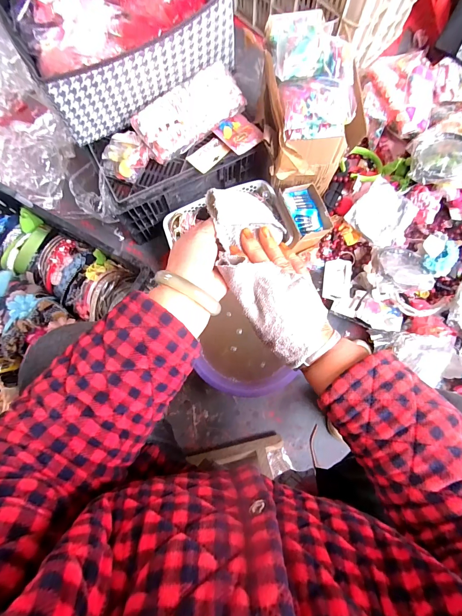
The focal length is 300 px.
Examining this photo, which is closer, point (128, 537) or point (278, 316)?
point (128, 537)

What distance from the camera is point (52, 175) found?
849mm

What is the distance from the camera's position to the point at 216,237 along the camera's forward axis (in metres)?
0.312

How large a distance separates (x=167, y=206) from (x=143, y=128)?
0.176m

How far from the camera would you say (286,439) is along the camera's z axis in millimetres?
752

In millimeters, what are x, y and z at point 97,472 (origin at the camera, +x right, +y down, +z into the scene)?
(-114, 142, 254)

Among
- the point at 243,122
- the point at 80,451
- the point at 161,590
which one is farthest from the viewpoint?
the point at 243,122

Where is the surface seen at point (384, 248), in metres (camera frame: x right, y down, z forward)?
(0.406, -0.157, 0.781)

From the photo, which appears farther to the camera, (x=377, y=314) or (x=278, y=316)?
(x=377, y=314)

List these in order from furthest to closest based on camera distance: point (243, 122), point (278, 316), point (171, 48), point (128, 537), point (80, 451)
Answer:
point (243, 122) > point (171, 48) > point (278, 316) > point (80, 451) > point (128, 537)

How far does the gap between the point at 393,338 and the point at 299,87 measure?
566 millimetres

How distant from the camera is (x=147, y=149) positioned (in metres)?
0.641

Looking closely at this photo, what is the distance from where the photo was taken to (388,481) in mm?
265

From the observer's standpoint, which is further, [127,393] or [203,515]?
[127,393]

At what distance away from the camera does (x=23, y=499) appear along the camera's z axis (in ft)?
0.670

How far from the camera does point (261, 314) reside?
0.305m

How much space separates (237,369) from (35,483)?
981 millimetres

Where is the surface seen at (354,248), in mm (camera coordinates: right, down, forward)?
(343, -165, 826)

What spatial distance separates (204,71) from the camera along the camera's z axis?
2.045 feet

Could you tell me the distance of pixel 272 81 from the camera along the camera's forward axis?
0.581 meters

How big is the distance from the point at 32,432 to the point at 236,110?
0.703 metres

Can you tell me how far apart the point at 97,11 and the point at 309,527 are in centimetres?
81.0

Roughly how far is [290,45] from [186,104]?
9.09 inches
